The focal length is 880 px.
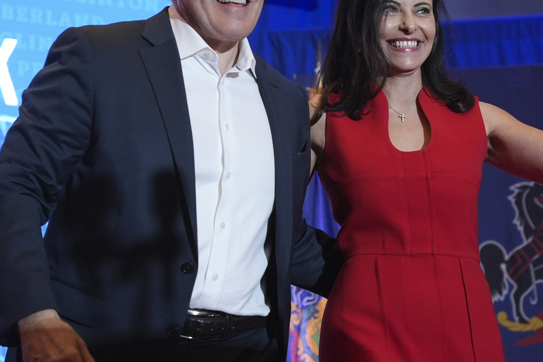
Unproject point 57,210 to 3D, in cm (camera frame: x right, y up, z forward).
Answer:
(-39, -5, 160)

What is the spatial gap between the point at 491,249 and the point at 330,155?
2.74 metres

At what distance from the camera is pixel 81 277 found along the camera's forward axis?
1.56 m

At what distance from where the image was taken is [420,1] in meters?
2.19

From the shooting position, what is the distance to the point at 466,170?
6.81 ft

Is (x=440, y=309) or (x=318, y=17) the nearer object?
(x=440, y=309)

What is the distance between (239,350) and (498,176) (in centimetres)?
328

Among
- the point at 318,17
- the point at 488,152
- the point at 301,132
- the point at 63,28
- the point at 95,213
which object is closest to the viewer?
the point at 95,213

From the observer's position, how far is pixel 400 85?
221 centimetres

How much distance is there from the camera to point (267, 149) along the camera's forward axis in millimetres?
1759

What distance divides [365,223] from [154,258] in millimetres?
622

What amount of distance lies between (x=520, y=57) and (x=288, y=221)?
177 inches

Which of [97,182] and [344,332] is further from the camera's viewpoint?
[344,332]

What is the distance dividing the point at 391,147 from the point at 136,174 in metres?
0.73

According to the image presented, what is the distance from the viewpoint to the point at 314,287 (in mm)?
2076

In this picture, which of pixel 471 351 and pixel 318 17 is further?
pixel 318 17

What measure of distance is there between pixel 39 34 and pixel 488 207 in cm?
244

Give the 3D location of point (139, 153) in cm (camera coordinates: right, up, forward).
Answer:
(-24, 5, 158)

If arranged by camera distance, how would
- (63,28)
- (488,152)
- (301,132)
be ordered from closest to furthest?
(301,132) → (488,152) → (63,28)

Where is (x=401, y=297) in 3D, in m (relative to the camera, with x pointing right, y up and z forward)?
(0.29, -0.26, 1.95)

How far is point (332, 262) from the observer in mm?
2090

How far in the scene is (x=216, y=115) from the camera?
1.72 metres

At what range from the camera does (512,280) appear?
182 inches
